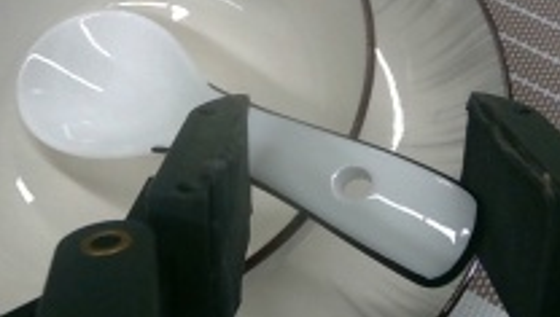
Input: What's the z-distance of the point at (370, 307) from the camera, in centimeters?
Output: Somewhere near 15.7 centimeters.
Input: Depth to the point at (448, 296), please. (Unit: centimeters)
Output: 13.9 centimeters from the camera.
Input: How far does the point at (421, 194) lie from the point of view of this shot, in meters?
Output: Roughly 0.088 meters.
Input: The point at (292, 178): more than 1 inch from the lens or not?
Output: yes
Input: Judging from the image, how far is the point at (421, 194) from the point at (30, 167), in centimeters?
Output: I'd say 12.1 centimeters.
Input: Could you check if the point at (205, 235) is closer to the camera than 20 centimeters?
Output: yes
